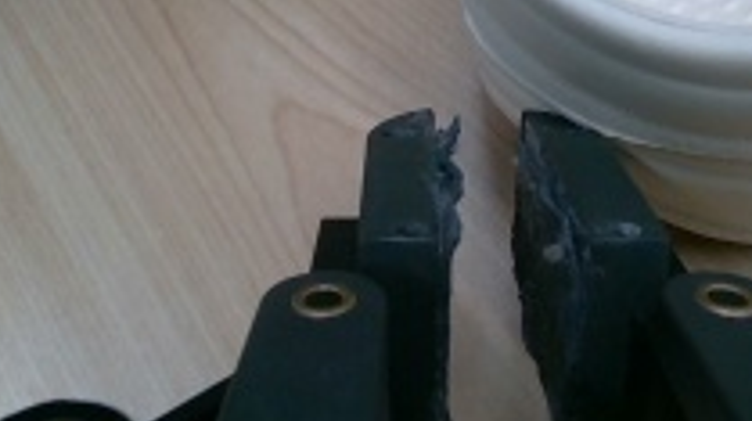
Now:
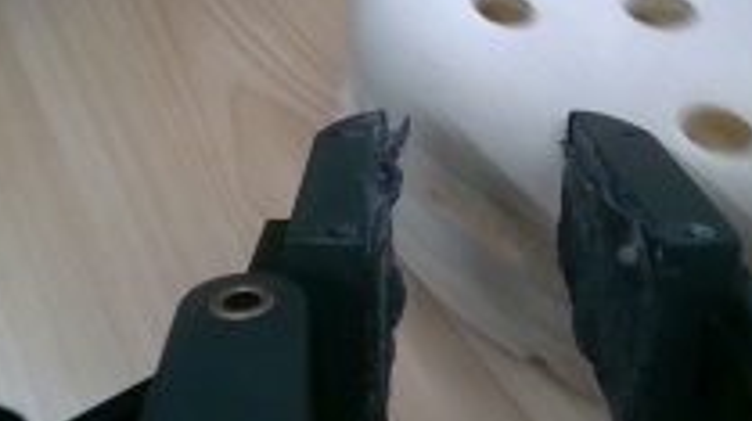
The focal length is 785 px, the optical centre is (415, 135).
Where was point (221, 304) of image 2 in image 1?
on the gripper
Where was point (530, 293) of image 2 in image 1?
out of view
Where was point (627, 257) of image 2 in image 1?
on the gripper
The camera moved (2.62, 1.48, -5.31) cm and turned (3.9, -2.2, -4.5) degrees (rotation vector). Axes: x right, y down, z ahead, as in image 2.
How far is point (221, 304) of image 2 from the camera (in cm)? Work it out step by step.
In image 1: it moves with the camera, so can't triangulate
Depth by eye ~ 7.0 cm
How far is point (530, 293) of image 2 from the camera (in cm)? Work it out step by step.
In image 1: out of view, so can't triangulate
Depth by eye ~ 13.3 cm
